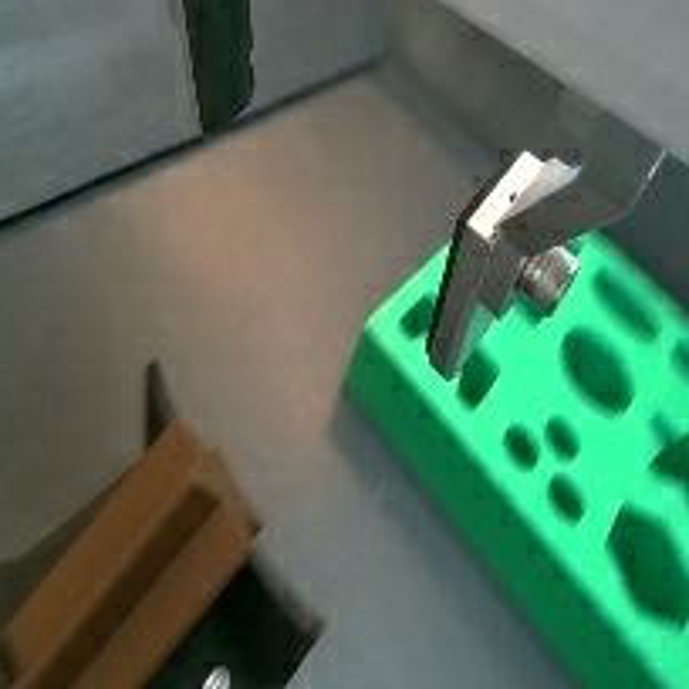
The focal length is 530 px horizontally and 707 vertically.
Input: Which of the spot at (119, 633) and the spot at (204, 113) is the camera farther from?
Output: the spot at (119, 633)
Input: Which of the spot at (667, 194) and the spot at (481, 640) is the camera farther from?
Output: the spot at (667, 194)
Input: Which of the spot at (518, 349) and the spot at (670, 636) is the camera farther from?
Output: the spot at (518, 349)
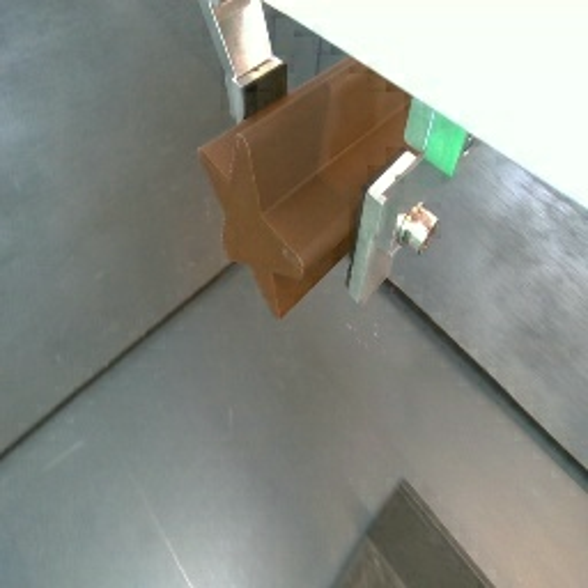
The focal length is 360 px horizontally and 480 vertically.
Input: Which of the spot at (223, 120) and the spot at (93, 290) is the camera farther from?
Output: the spot at (223, 120)
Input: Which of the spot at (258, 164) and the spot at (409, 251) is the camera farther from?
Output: the spot at (409, 251)
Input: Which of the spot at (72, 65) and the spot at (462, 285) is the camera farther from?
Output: the spot at (462, 285)
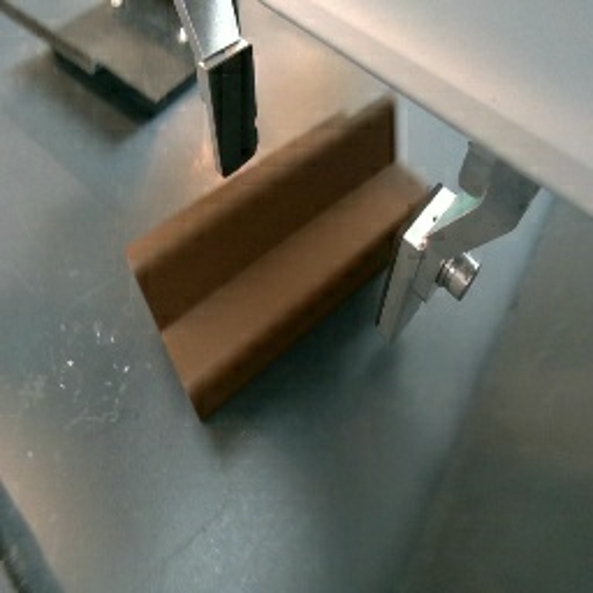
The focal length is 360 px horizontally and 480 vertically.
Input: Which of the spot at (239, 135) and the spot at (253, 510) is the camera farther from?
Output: the spot at (239, 135)
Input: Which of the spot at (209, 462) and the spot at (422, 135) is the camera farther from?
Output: the spot at (422, 135)
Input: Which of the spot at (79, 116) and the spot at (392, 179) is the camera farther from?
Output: the spot at (79, 116)
